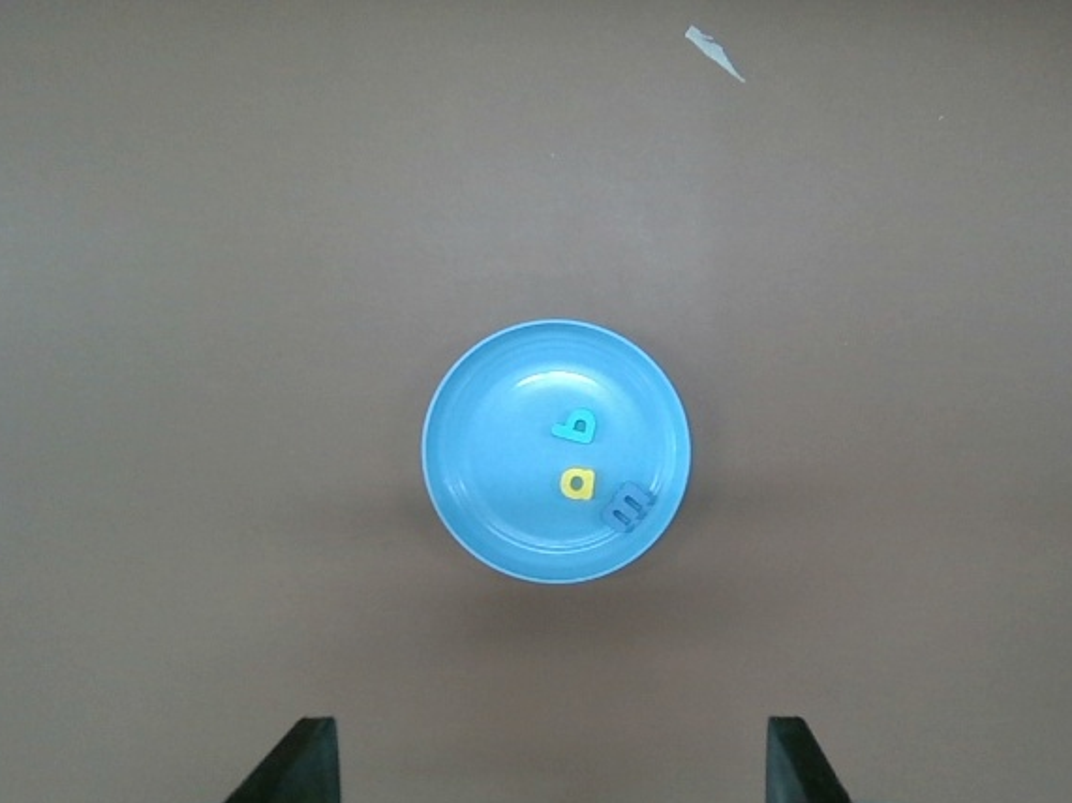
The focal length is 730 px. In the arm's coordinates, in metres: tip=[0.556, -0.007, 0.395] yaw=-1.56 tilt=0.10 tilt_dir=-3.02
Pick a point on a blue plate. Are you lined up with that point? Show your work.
Blue plate: at (554, 451)
Spot straight below the gripper: (581, 445)
Offset right in the image ≈ -0.020 m
Offset up in the image ≈ -0.004 m
Image right, in the arm's axes = (cos(yaw), sin(yaw)) = (cos(-1.56), sin(-1.56)) = (0.011, -1.000)
Image up, in the arm's axes = (-sin(yaw), cos(yaw)) = (1.000, 0.011)
Move = offset right * image right + offset up * image up = -0.020 * (0.011, -1.000) + (-0.004) * (1.000, 0.011) = (-0.004, 0.020) m
Target = tip + move = (0.556, -0.007) + (-0.004, 0.020) = (0.552, 0.013) m
Length of the move = sqrt((-0.004)^2 + 0.020^2) = 0.02040 m
Lined up (within 0.02 m)? 0.02040 >= 0.02, so no
